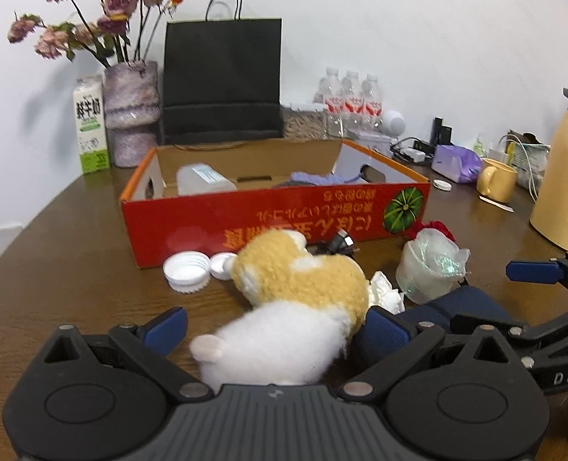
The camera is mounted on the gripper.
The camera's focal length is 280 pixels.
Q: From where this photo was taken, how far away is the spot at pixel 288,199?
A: 9.8 inches.
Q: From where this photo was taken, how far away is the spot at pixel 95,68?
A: 20.0 inches.
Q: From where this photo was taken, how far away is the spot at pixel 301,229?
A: 10.7 inches.
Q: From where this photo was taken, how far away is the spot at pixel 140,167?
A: 11.7 inches.
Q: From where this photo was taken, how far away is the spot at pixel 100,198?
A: 16.0 inches.
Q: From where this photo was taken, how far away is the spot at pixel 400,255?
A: 11.4 inches.
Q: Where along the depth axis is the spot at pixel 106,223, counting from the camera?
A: 12.9 inches.
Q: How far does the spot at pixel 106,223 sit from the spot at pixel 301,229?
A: 10.4 inches.
